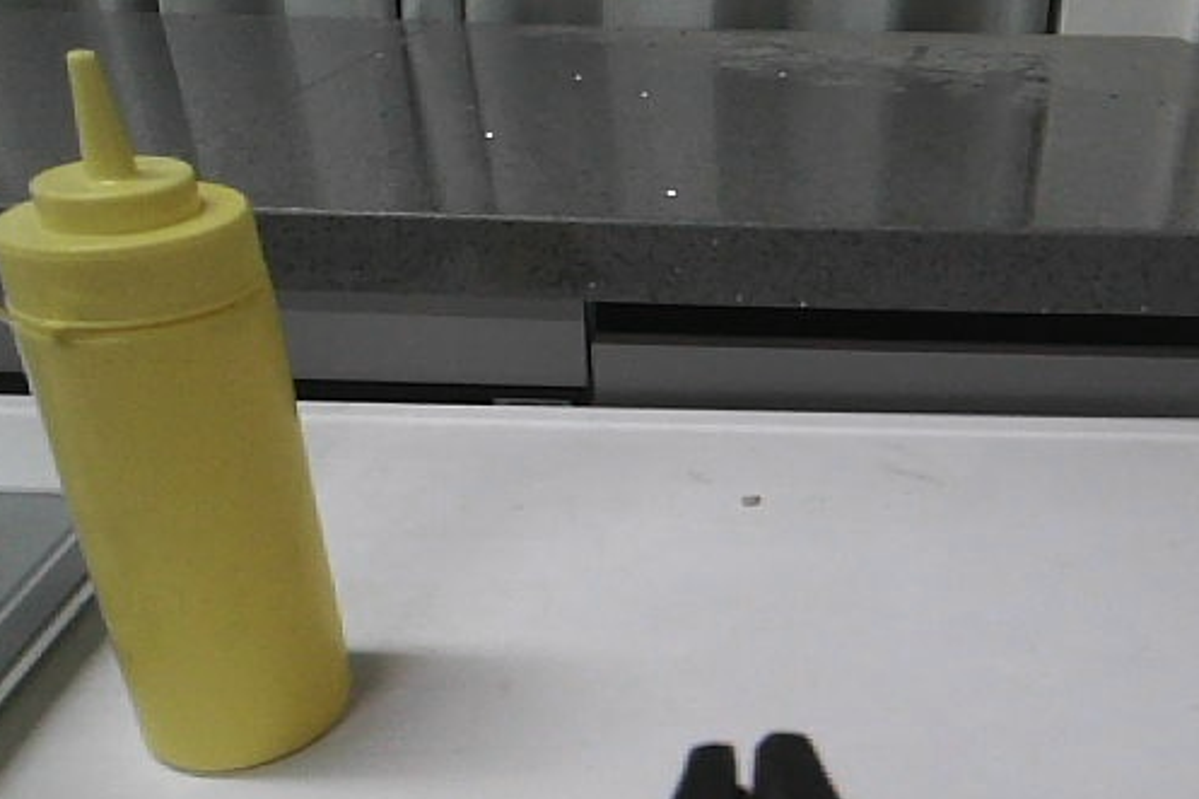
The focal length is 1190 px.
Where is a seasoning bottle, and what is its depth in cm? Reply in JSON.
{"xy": [179, 438], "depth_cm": 30.4}
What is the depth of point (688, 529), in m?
0.49
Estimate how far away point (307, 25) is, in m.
1.02
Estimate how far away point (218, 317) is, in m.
0.30
